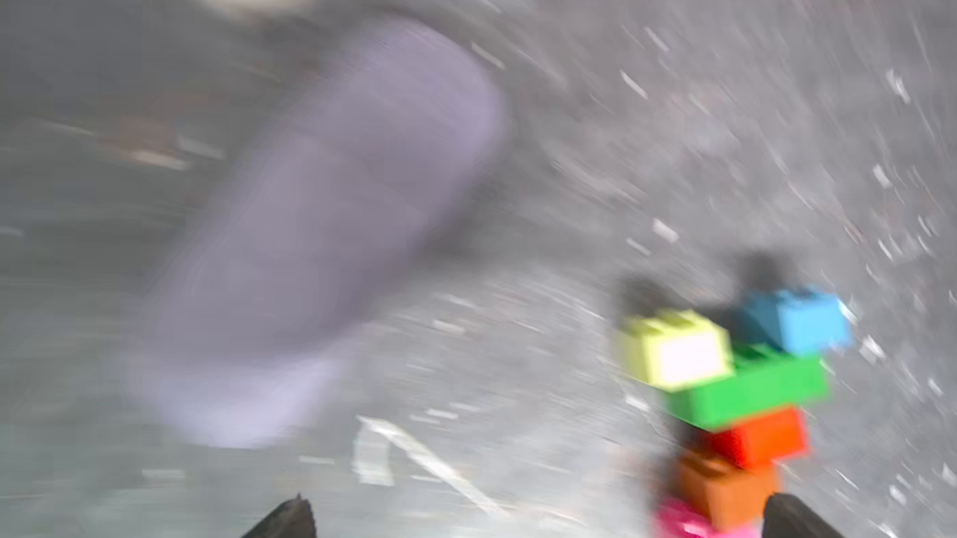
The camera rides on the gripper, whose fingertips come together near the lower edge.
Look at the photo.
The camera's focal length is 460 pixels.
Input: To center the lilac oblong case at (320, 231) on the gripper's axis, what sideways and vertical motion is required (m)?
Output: 0.072 metres left; 0.029 metres up
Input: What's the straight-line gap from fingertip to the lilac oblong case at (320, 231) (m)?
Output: 0.112 metres
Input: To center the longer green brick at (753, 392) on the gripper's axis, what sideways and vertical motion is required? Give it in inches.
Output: 3.6 inches right; 1.7 inches down
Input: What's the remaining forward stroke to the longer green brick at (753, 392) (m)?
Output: 0.088 metres
